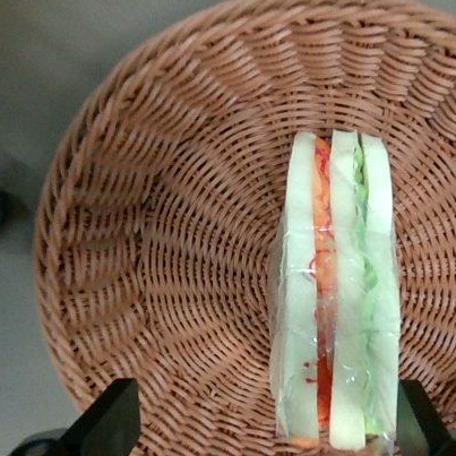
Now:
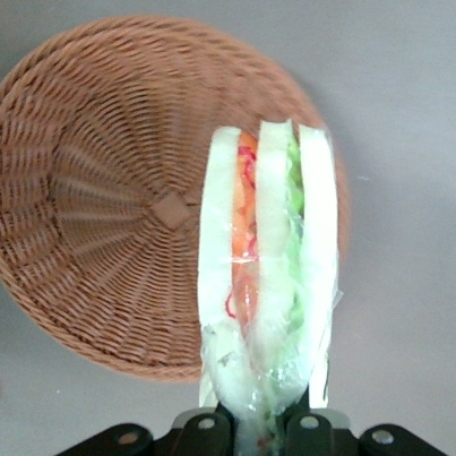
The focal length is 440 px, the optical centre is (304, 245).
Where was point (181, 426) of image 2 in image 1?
on the gripper
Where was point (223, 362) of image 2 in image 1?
moved
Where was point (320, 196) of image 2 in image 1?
moved
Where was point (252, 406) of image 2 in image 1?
moved
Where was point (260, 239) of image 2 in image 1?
moved
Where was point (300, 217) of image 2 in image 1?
moved
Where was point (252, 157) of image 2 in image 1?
moved
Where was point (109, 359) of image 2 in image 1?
out of view
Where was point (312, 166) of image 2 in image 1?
moved
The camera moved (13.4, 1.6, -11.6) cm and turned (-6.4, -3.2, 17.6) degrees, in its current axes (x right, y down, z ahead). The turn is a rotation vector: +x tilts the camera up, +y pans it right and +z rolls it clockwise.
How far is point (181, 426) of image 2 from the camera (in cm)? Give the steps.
Same point in image 1: it moves with the camera, so can't triangulate
Depth by eye: about 11.7 cm
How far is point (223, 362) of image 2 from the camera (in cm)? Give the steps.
Same point in image 1: it moved, so can't triangulate
Depth by eye: about 12.6 cm
